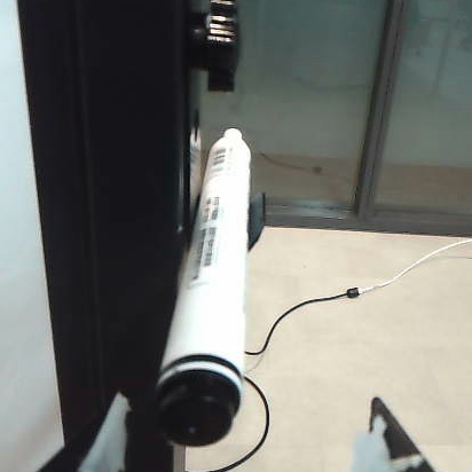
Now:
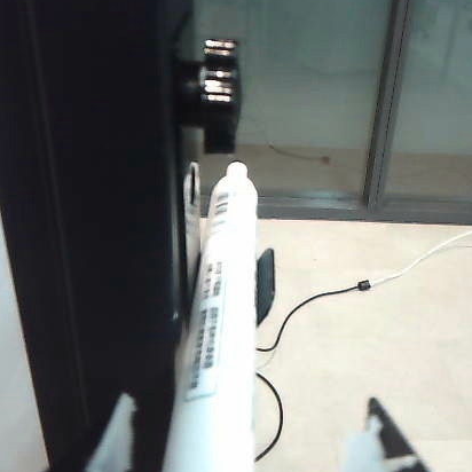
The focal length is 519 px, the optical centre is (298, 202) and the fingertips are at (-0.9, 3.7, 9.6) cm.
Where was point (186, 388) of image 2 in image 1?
[188, 281]
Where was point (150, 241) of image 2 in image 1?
[161, 160]
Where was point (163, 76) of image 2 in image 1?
[177, 16]
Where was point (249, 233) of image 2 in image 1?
[242, 178]
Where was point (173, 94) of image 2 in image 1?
[184, 38]
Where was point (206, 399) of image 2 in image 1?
[205, 285]
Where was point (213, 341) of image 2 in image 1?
[211, 249]
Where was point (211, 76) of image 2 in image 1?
[215, 20]
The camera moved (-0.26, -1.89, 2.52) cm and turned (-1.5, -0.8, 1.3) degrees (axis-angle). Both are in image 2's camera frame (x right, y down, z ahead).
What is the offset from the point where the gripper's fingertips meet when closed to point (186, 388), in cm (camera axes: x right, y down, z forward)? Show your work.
In image 1: (188, 281)
Lens distortion: small
With the camera's turn undone = (188, 281) rotated by (1.5, 0.8, -1.3) degrees = (198, 269)
Parallax in y = 269 − 388 = -119 px
Pixels from centre = 269 − 202 = 67 px
Depth = (focal length × move down − pixels from centre × move ahead) / parallax = (519 × (-1.89) − 67 × 2.52) / (-119) = (-980.91 − 168.84) / (-119) = -1149.75 / (-119) = 9.7 cm
Right of the camera = (x − centre x) × depth / focal length = (186 − 298) × 9.7 / 519 = -2.1 cm
Down from the camera = (y − centre y) × depth / focal length = (388 − 202) × 9.7 / 519 = 3.5 cm
From the fingertips = (right, down, depth) − fingertips = (-2.1, 3.5, 9.7) − (-0.9, 3.7, 9.6) = (-1.2, -0.2, 0.1) cm
Is that point where the fingertips would close? yes
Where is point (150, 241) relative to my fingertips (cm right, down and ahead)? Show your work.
In image 1: (161, 160)
Lens distortion: small
With the camera's turn undone = (161, 160) rotated by (1.5, 0.8, -1.3) degrees = (167, 150)
Parallax in y = 150 − 241 = -91 px
Pixels from centre = 150 − 202 = -52 px
Depth = (focal length × move down − pixels from centre × move ahead) / parallax = (519 × (-1.89) − (-52) × 2.52) / (-91) = (-980.91 − (-131.04)) / (-91) = -849.87 / (-91) = 9.3 cm
Right of the camera = (x − centre x) × depth / focal length = (150 − 298) × 9.3 / 519 = -2.7 cm
Down from the camera = (y − centre y) × depth / focal length = (241 − 202) × 9.3 / 519 = 0.7 cm
From the fingertips = (right, down, depth) − fingertips = (-2.7, 0.7, 9.3) − (-0.9, 3.7, 9.6) = (-1.8, -3.0, -0.3) cm
Is that point where the fingertips would close? no
